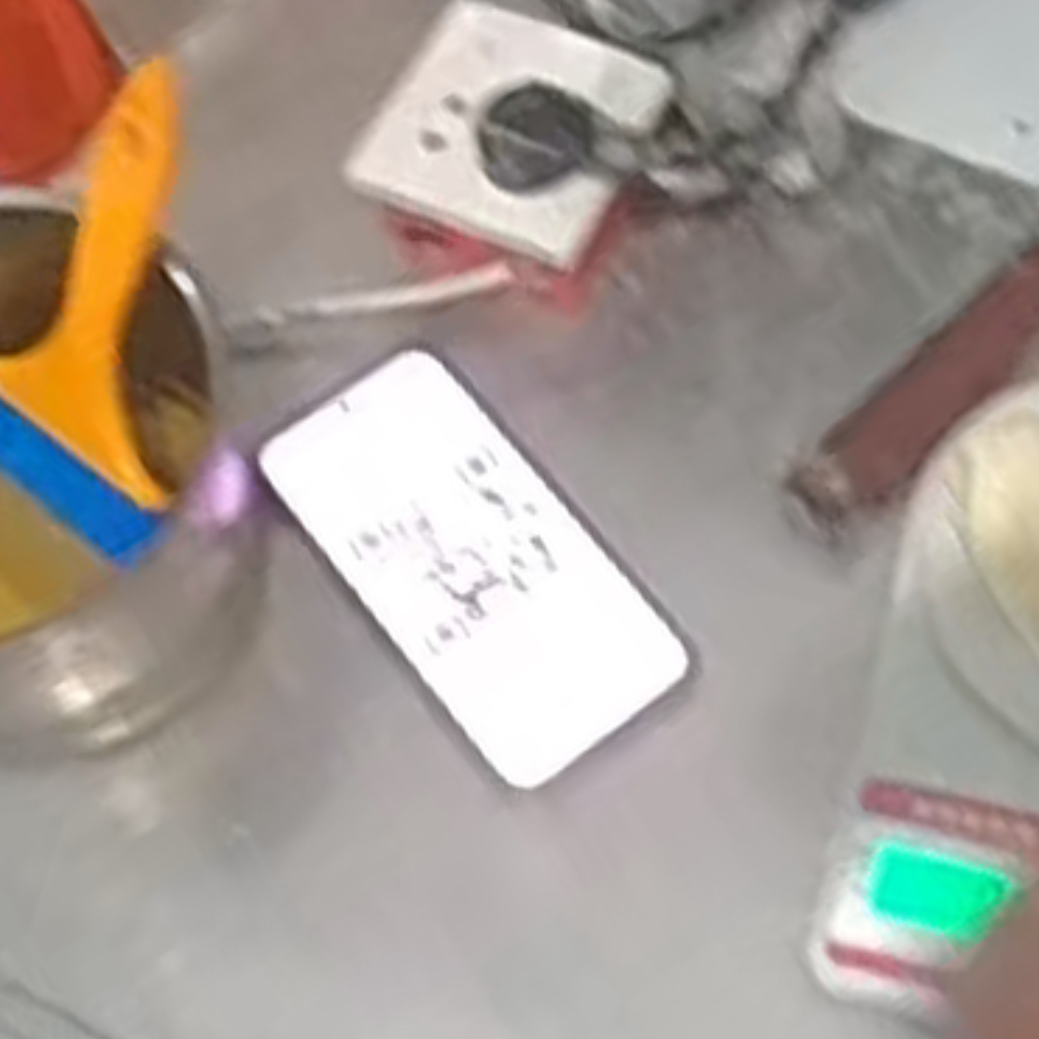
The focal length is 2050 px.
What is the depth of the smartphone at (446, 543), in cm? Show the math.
Edge pixels: (336, 392), (614, 740)
Physical size across the line of sight ≈ 14.7 cm
Size in the image = √((614 − 336)² + (740 − 392)²) = 445 px
Distance from the camera = focal length × physical size / size in the image = 2050 × 14.7 / 445 = 67.7 cm
